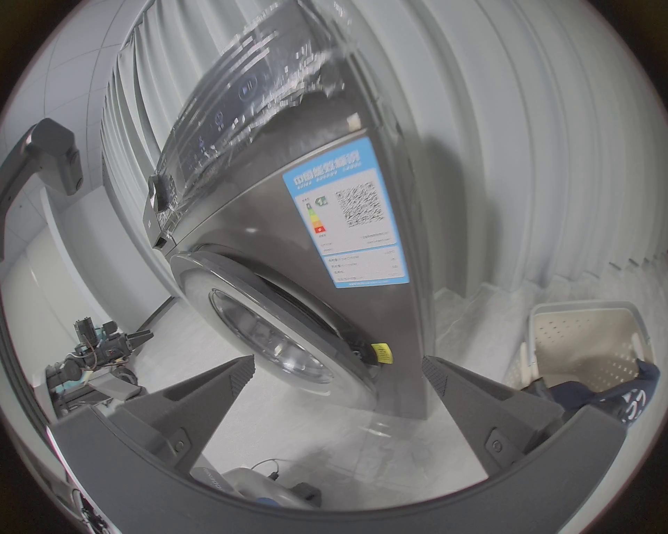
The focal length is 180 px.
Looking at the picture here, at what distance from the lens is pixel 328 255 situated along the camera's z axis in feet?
0.487

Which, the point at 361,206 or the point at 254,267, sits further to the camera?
the point at 254,267

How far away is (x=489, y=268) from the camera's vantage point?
66.5cm

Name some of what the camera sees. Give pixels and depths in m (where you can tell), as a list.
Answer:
- yellow latch [381, 353]: 0.219 m
- door [209, 278]

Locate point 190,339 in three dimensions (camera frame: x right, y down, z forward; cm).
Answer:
(-133.7, 67.3, 134.8)

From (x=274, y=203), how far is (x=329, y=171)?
0.177ft

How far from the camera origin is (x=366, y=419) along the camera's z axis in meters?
0.500

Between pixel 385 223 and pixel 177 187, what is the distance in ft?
0.757

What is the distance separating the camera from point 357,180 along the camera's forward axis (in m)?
0.103

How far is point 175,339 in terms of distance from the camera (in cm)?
144.0

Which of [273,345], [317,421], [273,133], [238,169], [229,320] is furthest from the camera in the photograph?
[317,421]

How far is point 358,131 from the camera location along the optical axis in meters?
0.086

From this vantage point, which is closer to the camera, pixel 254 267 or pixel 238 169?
pixel 238 169

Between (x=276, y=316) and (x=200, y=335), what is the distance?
5.786 feet

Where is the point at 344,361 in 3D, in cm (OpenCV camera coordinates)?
(1.0, 9.5, 17.0)

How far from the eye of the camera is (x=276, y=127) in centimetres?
9.4

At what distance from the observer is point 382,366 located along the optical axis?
9.55 inches

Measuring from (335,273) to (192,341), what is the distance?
1.846 meters
